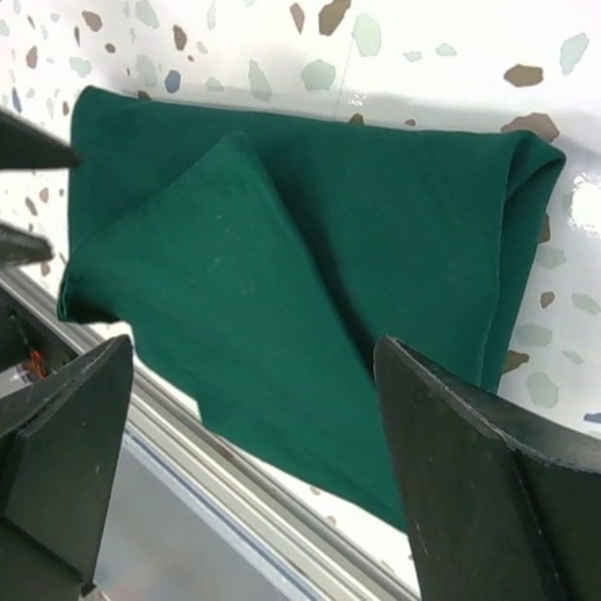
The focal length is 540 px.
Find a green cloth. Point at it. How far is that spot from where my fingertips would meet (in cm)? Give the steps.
Where the fingertips would meet: at (252, 348), depth ≈ 14.9 cm
Green cloth: at (261, 244), depth ≈ 22.6 cm
Forward = object depth - fingertip depth = 22.6 - 14.9 = 7.7 cm
Right of the fingertips ≈ 0.3 cm
Down from the fingertips ≈ -3.4 cm
Distance = sqrt(forward^2 + right^2 + down^2) = sqrt(7.7^2 + 0.3^2 + (-3.4)^2) = 8.4 cm
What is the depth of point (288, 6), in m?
0.255
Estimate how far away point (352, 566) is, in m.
0.397
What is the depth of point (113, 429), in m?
0.127
